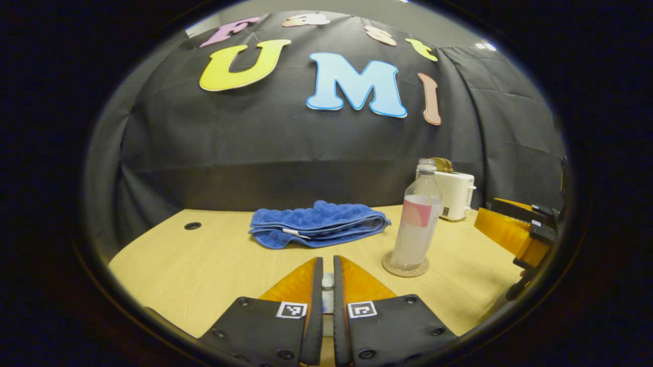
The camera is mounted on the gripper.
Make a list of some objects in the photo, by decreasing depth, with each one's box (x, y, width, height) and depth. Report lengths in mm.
colorful letter cutout: [418, 73, 23, 52], 549 mm
colorful letter cutout: [307, 53, 100, 65], 444 mm
blue towel: [248, 200, 143, 49], 376 mm
round woven coaster: [382, 251, 47, 26], 257 mm
clear plastic bottle: [391, 160, 52, 110], 195 mm

